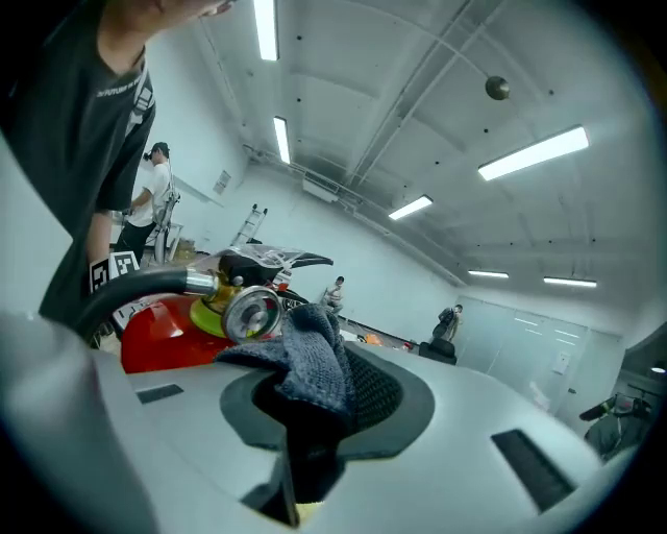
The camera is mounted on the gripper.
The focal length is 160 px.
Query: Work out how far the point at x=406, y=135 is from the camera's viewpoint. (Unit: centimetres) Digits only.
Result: 201.8
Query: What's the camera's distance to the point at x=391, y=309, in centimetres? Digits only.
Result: 465.6
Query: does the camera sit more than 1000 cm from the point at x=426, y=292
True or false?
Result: false
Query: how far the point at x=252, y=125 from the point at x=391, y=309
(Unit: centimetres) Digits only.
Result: 616.2
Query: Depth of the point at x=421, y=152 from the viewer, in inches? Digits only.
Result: 87.3
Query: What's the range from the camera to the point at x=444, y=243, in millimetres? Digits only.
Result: 4273
